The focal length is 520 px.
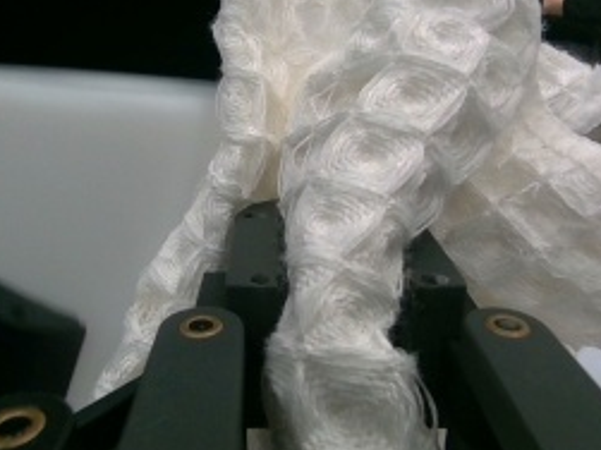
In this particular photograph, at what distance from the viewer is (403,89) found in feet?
0.29

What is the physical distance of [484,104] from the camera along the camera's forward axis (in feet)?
0.29

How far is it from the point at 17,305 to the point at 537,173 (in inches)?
4.01

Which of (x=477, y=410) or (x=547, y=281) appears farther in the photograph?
(x=547, y=281)

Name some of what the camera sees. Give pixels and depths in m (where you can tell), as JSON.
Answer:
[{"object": "container", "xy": [73, 183]}, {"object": "cloth", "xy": [374, 171], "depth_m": 0.084}]

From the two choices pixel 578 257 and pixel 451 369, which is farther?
pixel 578 257

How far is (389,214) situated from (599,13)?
3399 millimetres

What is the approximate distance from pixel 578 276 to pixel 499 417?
0.05 metres

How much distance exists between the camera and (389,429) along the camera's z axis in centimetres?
7.4

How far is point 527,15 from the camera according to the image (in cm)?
9.4

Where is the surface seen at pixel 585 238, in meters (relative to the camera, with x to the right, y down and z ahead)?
(0.054, 0.002, 0.100)

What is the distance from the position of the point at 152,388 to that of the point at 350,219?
3.8 cm

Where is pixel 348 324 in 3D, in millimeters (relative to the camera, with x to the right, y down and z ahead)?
(7, 14, 76)

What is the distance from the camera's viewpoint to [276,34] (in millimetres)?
133

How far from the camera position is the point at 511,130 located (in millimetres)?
104

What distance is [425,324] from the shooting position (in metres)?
0.08

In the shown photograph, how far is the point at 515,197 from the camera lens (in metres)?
0.10
